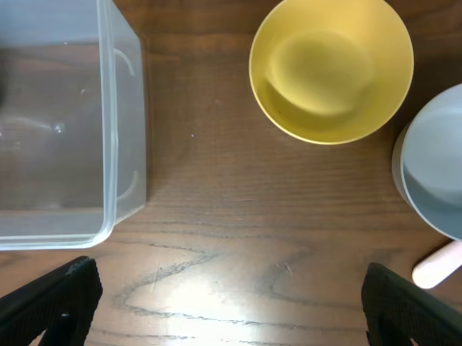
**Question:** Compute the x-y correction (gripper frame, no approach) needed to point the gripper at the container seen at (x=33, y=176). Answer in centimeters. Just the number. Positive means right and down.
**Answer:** -19, 6

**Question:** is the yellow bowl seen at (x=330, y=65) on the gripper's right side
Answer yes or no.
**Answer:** Yes.

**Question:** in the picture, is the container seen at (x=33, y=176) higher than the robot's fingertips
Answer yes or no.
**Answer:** Yes.

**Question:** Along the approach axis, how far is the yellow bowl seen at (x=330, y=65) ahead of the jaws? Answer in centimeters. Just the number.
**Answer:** 21

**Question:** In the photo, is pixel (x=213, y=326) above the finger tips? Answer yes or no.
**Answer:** No.

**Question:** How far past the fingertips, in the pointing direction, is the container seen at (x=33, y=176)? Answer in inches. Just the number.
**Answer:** 8

